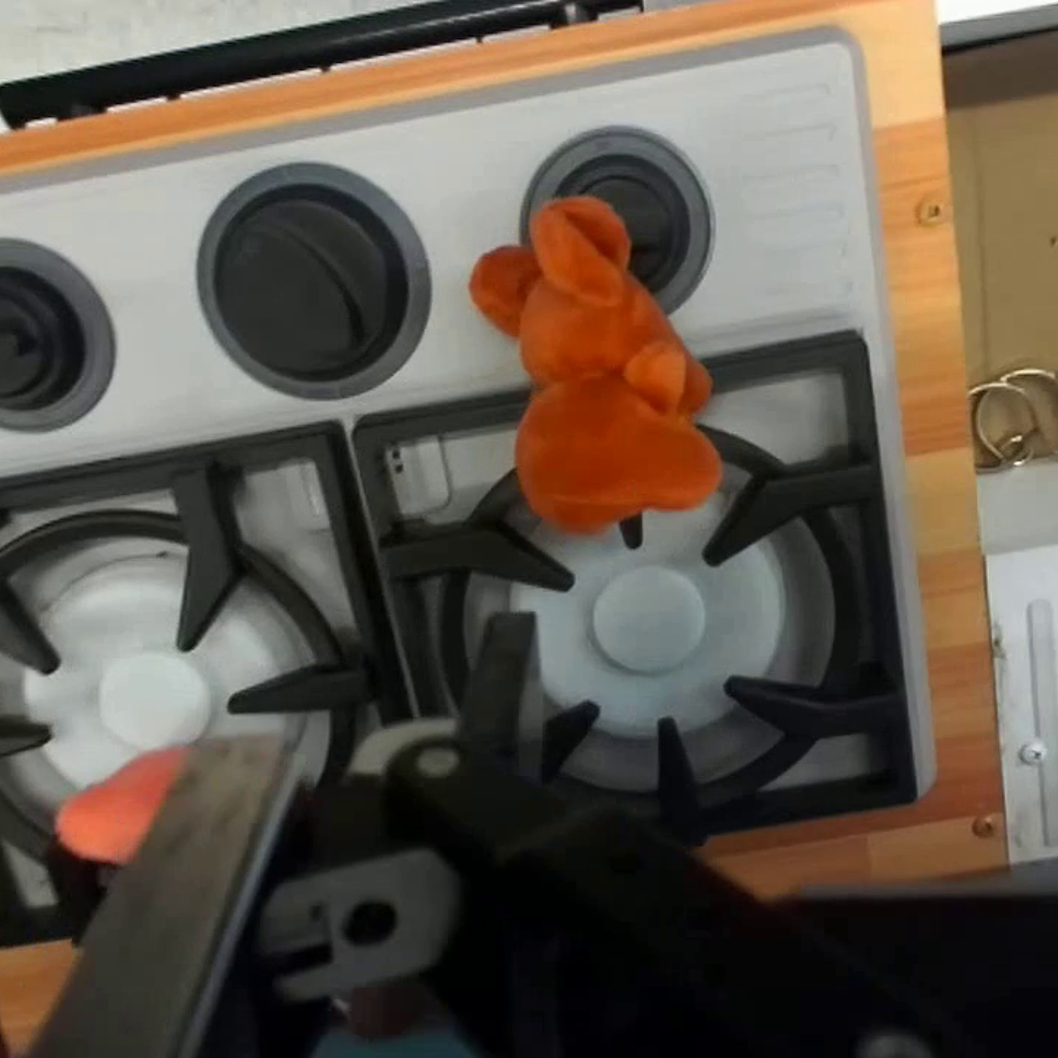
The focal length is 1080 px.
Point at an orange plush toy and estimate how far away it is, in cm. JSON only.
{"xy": [617, 457], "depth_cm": 23.8}
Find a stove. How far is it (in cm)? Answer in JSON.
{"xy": [153, 376], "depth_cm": 28.2}
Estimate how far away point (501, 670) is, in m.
0.135
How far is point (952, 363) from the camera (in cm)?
29.9
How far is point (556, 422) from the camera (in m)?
0.243
